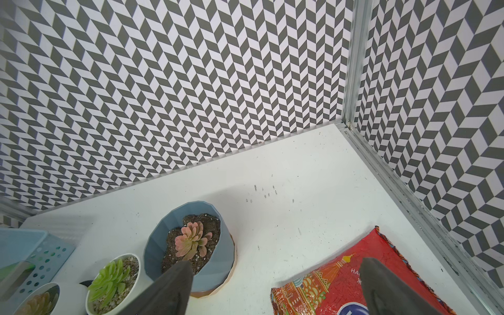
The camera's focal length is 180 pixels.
finger alignment to the green succulent at x=107, y=283 (millimeters) = 261 to the left, 208 down
end effector advance needed to reach the green succulent at x=107, y=283 (millimeters) = 113
fingertip distance (the pink succulent at x=191, y=239) (millimeters) = 245
the red snack bag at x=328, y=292 left/right of gripper = right
